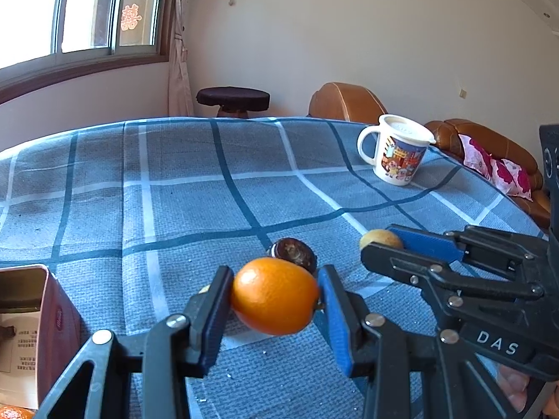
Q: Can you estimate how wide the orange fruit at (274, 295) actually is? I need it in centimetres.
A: 3.6 centimetres
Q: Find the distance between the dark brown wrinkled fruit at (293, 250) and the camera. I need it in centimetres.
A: 20.1 centimetres
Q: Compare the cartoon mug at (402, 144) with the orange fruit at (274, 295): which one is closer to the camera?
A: the orange fruit
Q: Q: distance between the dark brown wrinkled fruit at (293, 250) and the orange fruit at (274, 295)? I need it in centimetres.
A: 10.3 centimetres
